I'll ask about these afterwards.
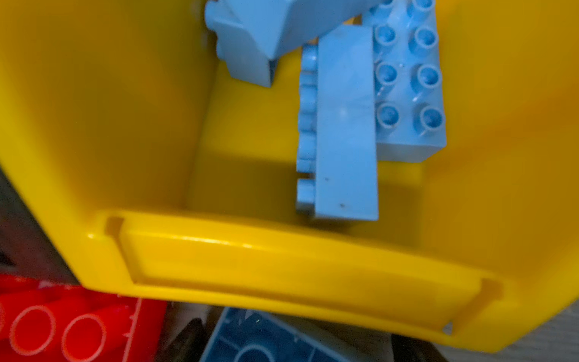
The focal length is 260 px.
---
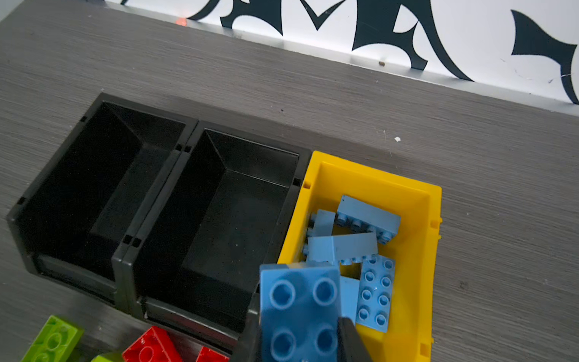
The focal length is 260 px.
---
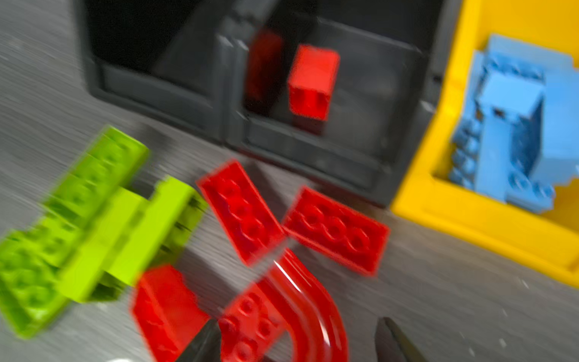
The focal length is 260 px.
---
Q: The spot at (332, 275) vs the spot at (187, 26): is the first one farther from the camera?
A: nope
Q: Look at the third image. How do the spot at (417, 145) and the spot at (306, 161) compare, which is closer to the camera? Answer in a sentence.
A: That would be the spot at (417, 145).
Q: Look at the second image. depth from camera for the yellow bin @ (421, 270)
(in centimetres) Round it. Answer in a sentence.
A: Its depth is about 20 cm.
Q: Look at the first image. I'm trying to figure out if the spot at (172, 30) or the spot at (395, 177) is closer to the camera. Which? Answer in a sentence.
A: The spot at (172, 30) is closer.
